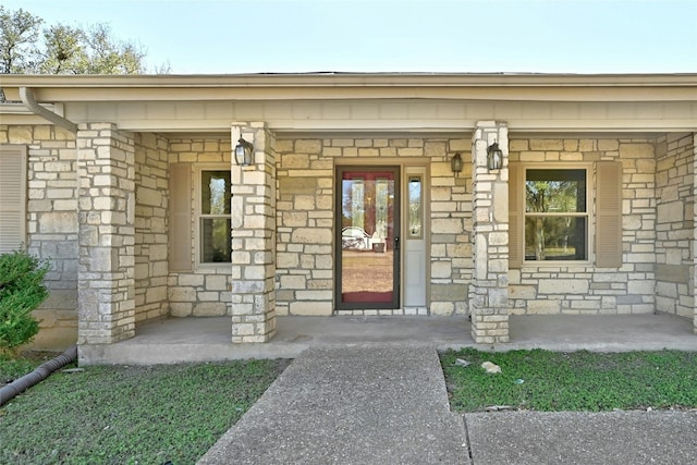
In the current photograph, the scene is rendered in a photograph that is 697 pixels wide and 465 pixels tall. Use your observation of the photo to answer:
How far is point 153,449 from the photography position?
8.02 feet

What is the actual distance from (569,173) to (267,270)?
4331 mm

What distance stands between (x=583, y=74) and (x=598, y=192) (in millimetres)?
2266

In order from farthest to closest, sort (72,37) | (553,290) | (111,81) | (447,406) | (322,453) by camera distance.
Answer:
1. (72,37)
2. (553,290)
3. (111,81)
4. (447,406)
5. (322,453)

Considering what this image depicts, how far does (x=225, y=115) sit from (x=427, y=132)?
2.16 meters

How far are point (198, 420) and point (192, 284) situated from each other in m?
2.98

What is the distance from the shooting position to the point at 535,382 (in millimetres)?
3303

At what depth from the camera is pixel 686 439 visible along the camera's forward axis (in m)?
2.33

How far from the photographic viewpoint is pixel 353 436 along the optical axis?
7.74ft

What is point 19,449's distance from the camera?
2.51m

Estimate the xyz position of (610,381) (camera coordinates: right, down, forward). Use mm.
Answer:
(2209, 1258, 3316)

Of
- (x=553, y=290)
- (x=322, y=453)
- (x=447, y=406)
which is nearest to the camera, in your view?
(x=322, y=453)

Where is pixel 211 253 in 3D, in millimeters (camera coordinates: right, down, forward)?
(-1943, 294, 5590)

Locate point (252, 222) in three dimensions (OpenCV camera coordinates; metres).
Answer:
(-1.00, -0.10, 4.09)

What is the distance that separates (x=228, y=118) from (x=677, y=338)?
5346mm

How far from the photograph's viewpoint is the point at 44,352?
15.6ft

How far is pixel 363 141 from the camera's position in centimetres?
541

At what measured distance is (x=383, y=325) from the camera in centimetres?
495

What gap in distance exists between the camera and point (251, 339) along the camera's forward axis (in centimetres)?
412

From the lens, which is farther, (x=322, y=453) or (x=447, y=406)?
(x=447, y=406)

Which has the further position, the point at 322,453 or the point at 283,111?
the point at 283,111

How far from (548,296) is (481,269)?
6.67 ft

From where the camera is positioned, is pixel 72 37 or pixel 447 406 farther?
pixel 72 37
